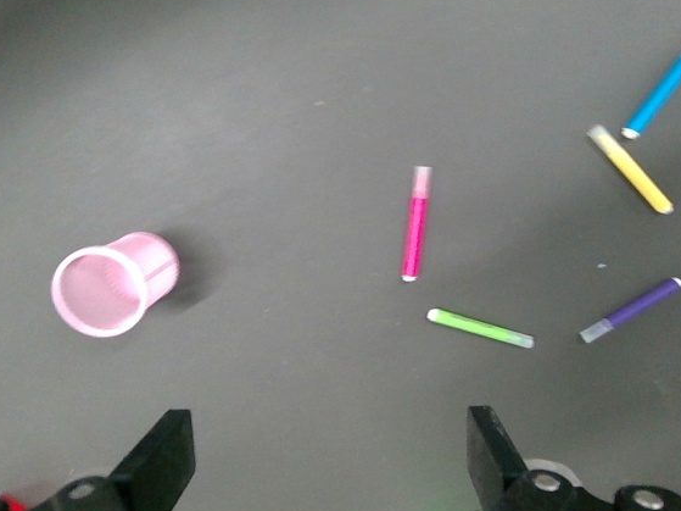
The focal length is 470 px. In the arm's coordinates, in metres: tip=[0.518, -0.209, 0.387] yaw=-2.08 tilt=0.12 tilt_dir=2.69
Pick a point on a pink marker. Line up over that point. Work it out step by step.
Pink marker: pixel (416, 225)
Spot straight below the gripper: (350, 244)
Error right in the picture ≈ 0.075 m
Error up in the picture ≈ 0.024 m
Picture right, in the arm's axes = (cos(yaw), sin(yaw)) = (cos(-2.08), sin(-2.08)) = (-0.487, -0.873)
Picture up, in the arm's axes = (-sin(yaw), cos(yaw)) = (0.873, -0.487)
Move = error right × picture right + error up × picture up = 0.075 × (-0.487, -0.873) + 0.024 × (0.873, -0.487) = (-0.016, -0.077) m
Target = tip + move = (0.518, -0.209) + (-0.016, -0.077) = (0.502, -0.286) m
Length of the move = √((-0.016)² + (-0.077)²) = 0.079 m
Lined up before moving (within 0.02 m)? 0.079 ≥ 0.02, so no
